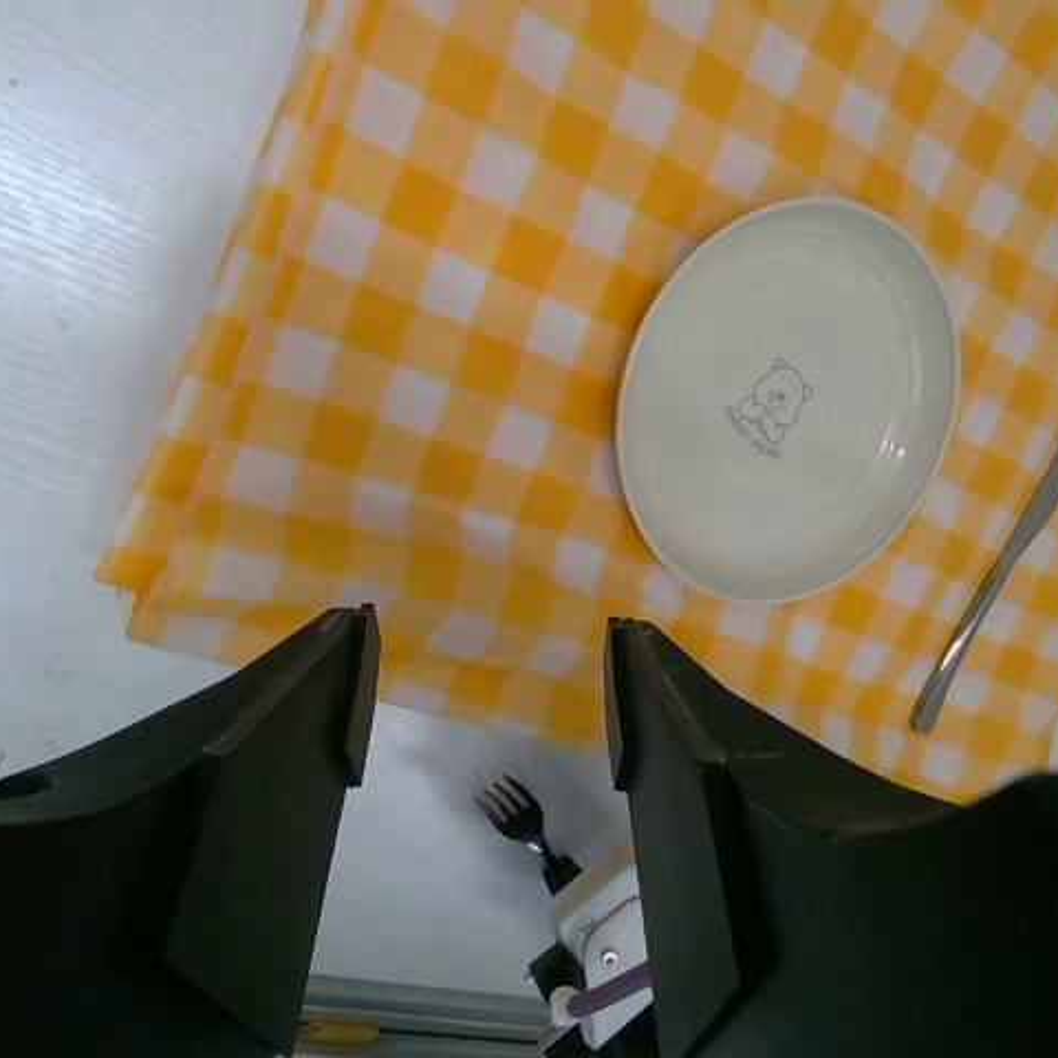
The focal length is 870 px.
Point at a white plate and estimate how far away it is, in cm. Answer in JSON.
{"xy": [787, 402], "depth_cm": 44.2}
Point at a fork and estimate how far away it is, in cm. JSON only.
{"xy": [512, 810], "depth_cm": 46.0}
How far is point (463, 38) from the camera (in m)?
0.335
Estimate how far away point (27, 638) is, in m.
0.353
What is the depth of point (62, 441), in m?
0.336
